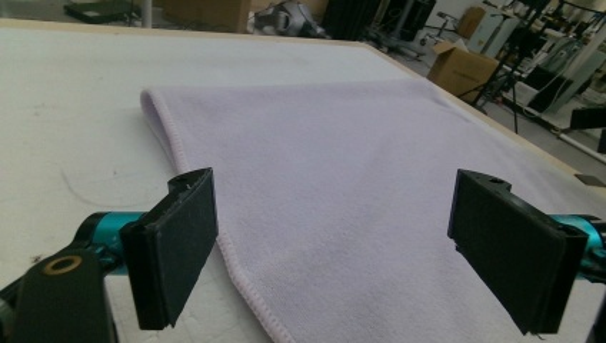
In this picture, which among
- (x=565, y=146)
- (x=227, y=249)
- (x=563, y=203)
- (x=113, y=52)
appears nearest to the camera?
(x=227, y=249)

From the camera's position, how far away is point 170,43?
0.329 m

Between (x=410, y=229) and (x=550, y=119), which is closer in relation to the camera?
(x=410, y=229)

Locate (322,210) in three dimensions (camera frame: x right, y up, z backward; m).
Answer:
(0.012, -0.025, -0.202)

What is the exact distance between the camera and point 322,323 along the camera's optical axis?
14.4cm

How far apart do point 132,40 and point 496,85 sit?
2837 millimetres

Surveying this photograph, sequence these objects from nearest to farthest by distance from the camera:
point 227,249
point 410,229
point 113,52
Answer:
point 227,249 → point 410,229 → point 113,52

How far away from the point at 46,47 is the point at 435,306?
1.129 feet

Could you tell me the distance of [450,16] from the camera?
11.646 feet

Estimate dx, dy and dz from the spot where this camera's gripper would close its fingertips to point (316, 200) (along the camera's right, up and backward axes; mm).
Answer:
(-1, -12, -95)

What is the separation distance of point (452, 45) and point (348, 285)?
278.6cm

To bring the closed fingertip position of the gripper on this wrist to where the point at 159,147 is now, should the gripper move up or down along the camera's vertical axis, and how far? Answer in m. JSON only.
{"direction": "up", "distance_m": 0.023}

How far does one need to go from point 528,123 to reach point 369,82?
284.7cm

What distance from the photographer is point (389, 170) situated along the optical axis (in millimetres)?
263

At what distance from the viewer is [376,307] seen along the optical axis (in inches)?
6.26

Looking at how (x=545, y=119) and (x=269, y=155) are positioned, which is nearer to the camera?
(x=269, y=155)

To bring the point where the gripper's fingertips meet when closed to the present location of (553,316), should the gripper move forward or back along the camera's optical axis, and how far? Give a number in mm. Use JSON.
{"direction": "back", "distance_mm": 47}

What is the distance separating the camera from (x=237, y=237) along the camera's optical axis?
0.167 metres

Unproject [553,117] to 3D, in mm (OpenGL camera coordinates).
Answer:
(2170, 465, -2665)

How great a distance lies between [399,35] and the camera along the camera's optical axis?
3267 mm

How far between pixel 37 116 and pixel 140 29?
7.40 inches

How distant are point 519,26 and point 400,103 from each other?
3.171 metres

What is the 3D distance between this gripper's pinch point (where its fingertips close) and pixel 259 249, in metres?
0.070

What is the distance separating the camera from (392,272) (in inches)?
7.10

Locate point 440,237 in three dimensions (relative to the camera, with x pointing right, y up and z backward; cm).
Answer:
(9.6, -4.6, -21.6)

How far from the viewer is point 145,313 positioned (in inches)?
2.60

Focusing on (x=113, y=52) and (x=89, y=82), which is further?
(x=113, y=52)
